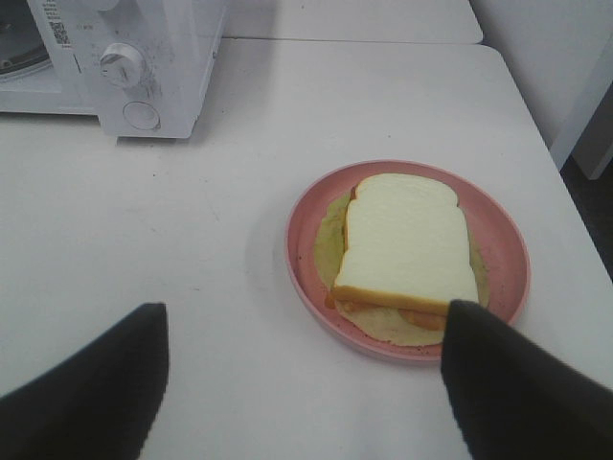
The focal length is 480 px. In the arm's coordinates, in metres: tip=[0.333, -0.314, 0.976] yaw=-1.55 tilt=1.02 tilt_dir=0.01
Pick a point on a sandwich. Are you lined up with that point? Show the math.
Sandwich: at (407, 244)
Where the gripper would land if lowered straight down: below the image
Error right in the image ≈ 0.090 m
Error up in the image ≈ 0.160 m
Image right, in the arm's axes = (cos(yaw), sin(yaw)) = (cos(-1.55), sin(-1.55)) = (0.021, -1.000)
Image up, in the arm's axes = (-sin(yaw), cos(yaw)) = (1.000, 0.021)
Move = error right × image right + error up × image up = 0.090 × (0.021, -1.000) + 0.160 × (1.000, 0.021) = (0.162, -0.087) m
Target = tip + move = (0.333, -0.314) + (0.162, -0.087) = (0.495, -0.401) m
Length of the move = √(0.162² + (-0.087)²) = 0.184 m
Lined up (within 0.02 m)? 0.184 ≥ 0.02, so no
